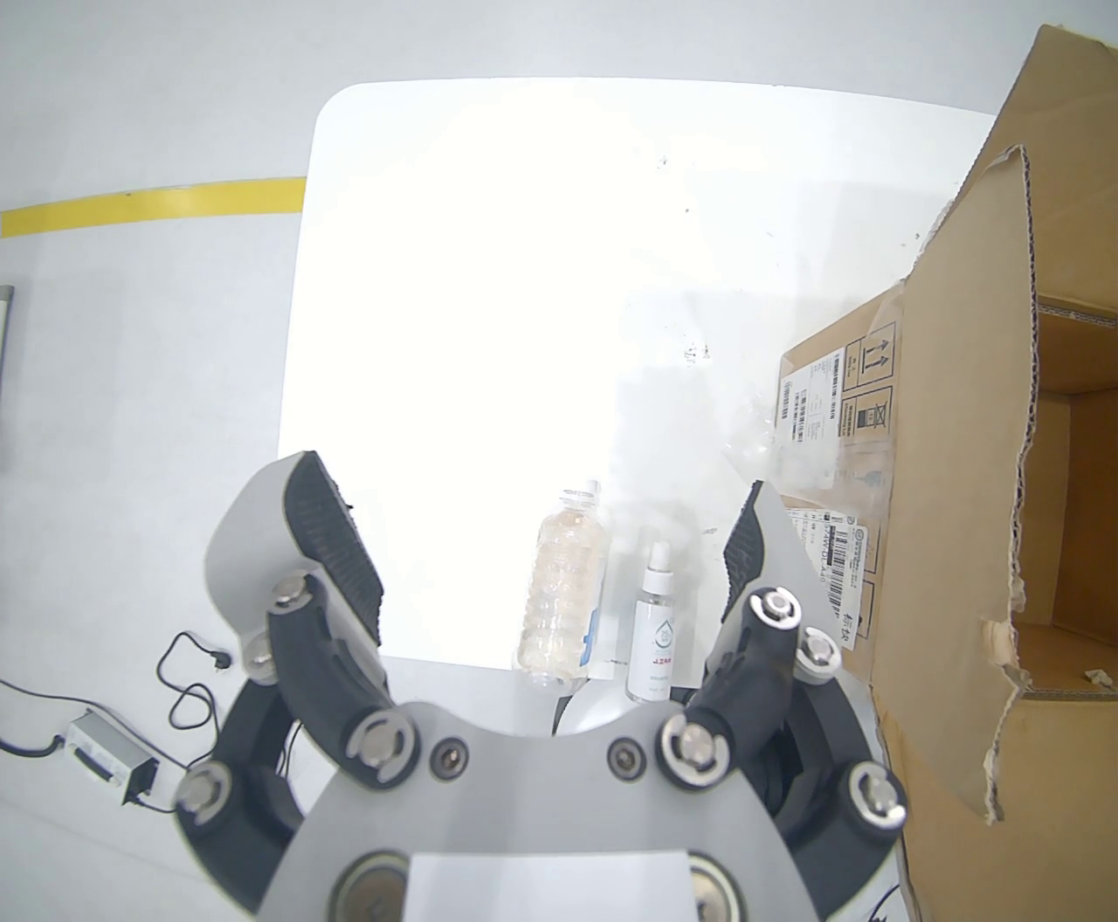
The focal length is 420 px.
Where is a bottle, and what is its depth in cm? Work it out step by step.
Location: (561, 615)
Edge pixels: (532, 577), (600, 589)
Size in the image = √((600 - 532)² + (589 - 577)²) = 69 px
Actual size ≈ 6.0 cm
Distance = focal length × actual size / size in the image = 420 × 6.0 / 69 = 36.5 cm
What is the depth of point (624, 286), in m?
0.40
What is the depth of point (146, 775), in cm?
102.4
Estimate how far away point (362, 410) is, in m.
0.41
